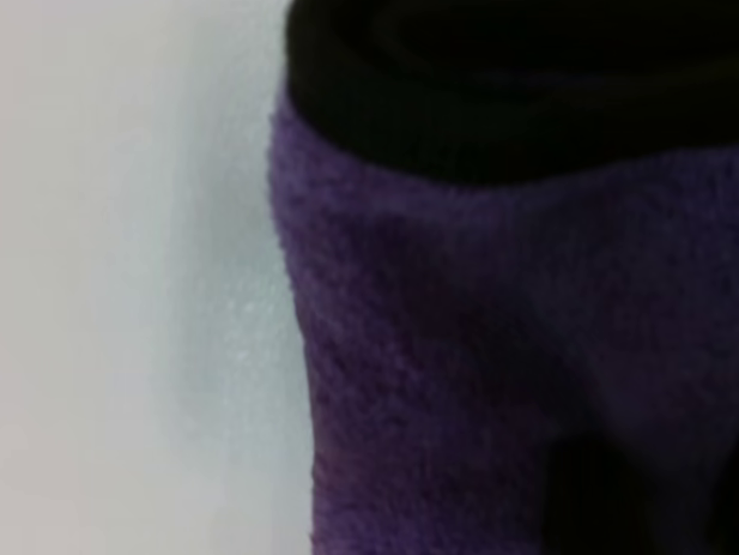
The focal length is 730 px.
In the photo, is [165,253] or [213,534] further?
[213,534]

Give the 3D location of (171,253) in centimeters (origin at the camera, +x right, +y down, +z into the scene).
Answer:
(-3.1, -0.4, 11.6)

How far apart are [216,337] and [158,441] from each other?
2.5 centimetres

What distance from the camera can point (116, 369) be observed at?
12.4cm

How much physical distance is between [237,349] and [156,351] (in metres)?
0.014

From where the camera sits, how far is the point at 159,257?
4.56 inches

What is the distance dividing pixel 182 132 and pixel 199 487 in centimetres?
6.8

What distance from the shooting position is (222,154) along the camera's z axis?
109mm

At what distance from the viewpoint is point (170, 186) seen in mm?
111

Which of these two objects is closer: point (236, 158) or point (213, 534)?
point (236, 158)

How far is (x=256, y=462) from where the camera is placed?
13.6cm

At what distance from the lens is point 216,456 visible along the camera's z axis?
13.4cm

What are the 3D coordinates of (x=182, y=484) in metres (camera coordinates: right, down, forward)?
(-0.035, 0.039, 0.137)

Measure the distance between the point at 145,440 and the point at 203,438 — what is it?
0.010 metres

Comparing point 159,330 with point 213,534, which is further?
point 213,534

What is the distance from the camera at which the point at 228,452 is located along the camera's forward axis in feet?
0.440

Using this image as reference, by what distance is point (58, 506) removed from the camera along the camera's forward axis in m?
0.137

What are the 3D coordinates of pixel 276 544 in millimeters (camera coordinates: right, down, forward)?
(-19, 53, 146)

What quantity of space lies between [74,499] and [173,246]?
0.184ft

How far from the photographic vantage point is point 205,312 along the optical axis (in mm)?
121
